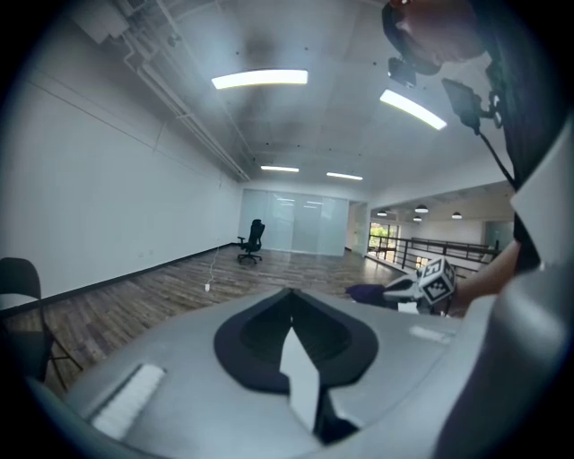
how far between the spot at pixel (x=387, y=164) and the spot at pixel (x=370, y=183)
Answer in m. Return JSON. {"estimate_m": 1.06}
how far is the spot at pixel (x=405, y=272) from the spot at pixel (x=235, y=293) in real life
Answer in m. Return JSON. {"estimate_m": 4.11}
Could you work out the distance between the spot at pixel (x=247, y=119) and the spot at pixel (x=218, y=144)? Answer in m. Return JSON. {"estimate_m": 1.02}
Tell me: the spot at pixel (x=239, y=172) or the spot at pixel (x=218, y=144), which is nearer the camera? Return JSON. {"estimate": "spot at pixel (x=218, y=144)"}
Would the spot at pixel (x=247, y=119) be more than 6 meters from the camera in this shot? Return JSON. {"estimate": false}
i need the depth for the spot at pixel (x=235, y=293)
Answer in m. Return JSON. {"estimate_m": 1.76}
